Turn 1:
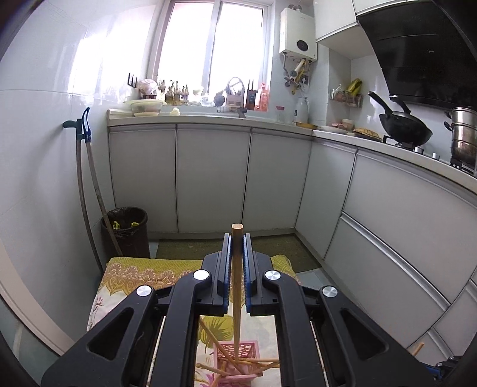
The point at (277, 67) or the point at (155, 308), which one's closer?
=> The point at (155, 308)
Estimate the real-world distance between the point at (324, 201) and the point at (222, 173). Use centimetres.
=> 60.3cm
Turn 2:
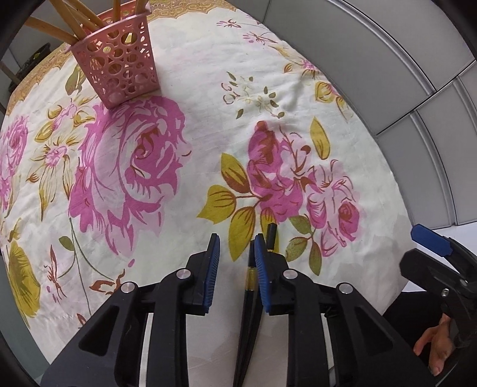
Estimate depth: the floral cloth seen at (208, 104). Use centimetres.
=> 17.2cm
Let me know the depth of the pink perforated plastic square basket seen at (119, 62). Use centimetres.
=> 10.6cm
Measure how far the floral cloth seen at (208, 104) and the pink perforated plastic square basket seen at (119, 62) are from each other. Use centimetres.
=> 10.5cm
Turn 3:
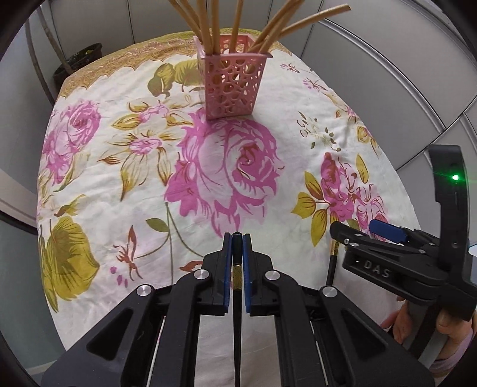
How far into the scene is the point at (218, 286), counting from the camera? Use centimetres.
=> 6.1cm
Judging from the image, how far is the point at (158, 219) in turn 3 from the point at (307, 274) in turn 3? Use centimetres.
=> 16.5cm
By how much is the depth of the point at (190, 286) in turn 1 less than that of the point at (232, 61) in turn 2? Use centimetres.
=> 12.0cm
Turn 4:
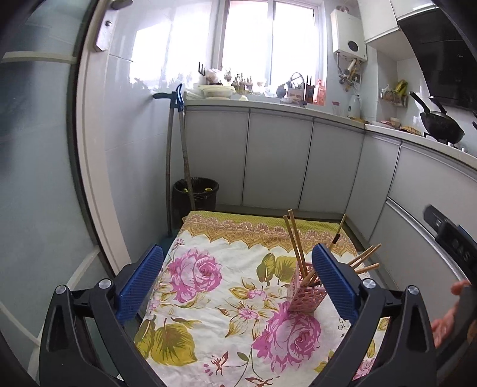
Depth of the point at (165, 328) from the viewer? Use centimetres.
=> 27.7cm
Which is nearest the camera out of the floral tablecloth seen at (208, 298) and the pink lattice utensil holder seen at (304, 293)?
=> The pink lattice utensil holder
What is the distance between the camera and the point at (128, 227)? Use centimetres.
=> 57.6cm
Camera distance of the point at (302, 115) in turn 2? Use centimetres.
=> 18.5cm
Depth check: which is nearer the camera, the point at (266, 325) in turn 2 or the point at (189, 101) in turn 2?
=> The point at (266, 325) in turn 2
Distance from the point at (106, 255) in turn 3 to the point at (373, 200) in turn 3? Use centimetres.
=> 35.0cm
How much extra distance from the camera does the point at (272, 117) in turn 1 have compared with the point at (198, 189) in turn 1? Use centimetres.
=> 46.4cm
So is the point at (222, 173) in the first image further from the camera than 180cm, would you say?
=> Nope
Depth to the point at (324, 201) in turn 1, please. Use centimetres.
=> 97.7cm
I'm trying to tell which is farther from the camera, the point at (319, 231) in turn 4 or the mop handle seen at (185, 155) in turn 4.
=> The mop handle seen at (185, 155) in turn 4
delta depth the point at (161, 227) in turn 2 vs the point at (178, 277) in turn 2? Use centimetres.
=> 6.1cm
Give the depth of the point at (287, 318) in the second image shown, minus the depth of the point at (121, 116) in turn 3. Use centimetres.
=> -8.7cm
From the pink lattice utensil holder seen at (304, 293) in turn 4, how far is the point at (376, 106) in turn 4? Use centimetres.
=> 163.9cm
